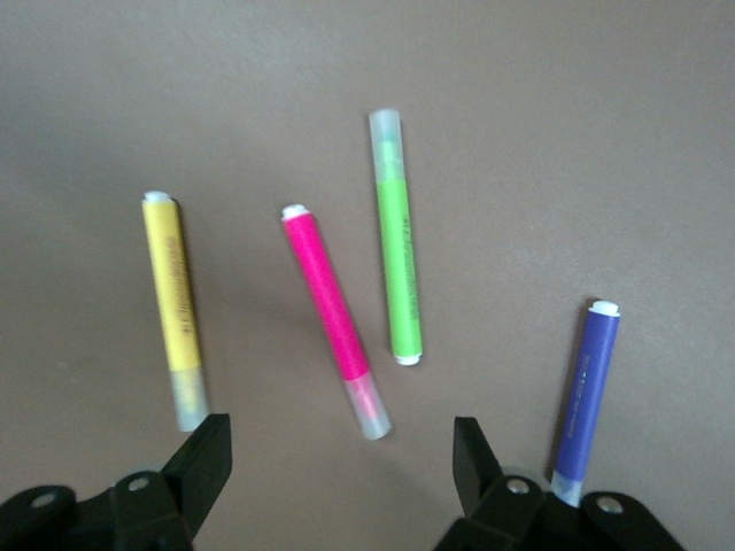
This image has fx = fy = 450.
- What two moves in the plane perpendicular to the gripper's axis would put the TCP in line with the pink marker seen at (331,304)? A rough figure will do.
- It's 1 centimetre left and 4 centimetres up.
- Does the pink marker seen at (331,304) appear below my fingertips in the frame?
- No.
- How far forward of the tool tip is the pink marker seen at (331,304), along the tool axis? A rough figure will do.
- Roughly 7 centimetres ahead of the tips.
